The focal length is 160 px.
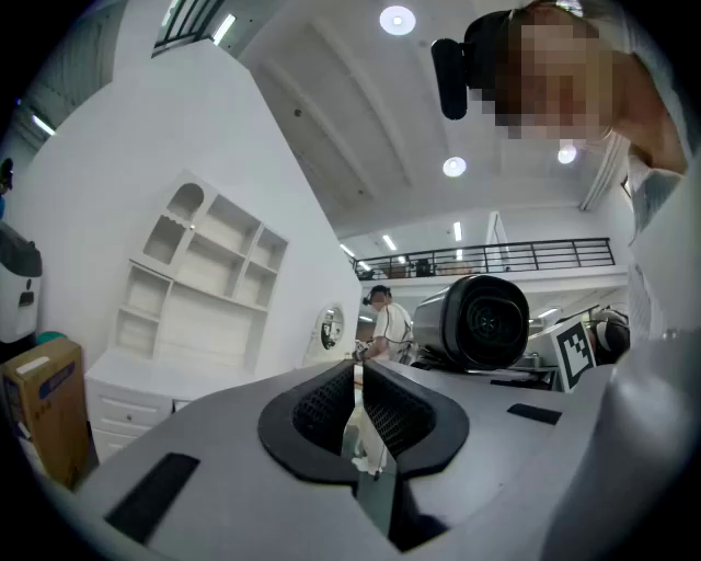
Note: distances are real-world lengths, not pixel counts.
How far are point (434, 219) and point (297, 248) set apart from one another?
481.8cm

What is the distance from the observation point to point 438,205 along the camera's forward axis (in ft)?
15.641

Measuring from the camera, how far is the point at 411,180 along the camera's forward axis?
433.2 cm

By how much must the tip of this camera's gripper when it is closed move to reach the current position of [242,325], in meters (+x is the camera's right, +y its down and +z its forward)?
(-0.944, 0.331, 1.107)

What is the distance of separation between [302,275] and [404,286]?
3.152 meters

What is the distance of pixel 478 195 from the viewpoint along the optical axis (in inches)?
158.07

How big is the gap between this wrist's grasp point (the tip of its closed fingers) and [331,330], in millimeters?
2184

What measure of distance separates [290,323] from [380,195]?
5.075 m

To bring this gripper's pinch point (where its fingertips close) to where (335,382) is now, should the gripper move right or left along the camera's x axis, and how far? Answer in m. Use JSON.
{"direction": "left", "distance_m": 0.018}

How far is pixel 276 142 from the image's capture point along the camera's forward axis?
1.457 metres

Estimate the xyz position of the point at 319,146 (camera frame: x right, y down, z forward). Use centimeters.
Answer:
(-97.1, -375.5, 384.8)

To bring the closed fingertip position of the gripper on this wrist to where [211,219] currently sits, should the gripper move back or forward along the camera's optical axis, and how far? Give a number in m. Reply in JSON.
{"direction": "forward", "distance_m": 0.904}

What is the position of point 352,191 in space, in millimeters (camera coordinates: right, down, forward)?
(-64, -2984, 5151)

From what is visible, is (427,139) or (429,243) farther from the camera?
(429,243)

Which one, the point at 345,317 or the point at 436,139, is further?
the point at 436,139

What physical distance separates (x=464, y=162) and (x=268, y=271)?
14.188 feet

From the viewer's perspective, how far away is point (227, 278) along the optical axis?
113.1cm

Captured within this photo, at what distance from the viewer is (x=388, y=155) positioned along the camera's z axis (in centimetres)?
386.9

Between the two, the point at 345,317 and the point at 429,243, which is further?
the point at 429,243

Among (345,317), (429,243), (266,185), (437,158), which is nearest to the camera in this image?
(266,185)

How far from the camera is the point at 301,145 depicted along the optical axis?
381.7 cm

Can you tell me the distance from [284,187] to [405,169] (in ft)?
12.911

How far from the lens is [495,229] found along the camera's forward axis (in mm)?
4392

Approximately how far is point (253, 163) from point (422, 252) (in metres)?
4.440

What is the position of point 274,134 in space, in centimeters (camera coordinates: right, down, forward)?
(-90.9, -167.1, 141.9)

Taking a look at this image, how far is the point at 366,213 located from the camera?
5650 millimetres

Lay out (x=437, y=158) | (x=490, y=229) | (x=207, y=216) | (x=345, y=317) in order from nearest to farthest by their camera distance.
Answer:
(x=207, y=216), (x=345, y=317), (x=437, y=158), (x=490, y=229)
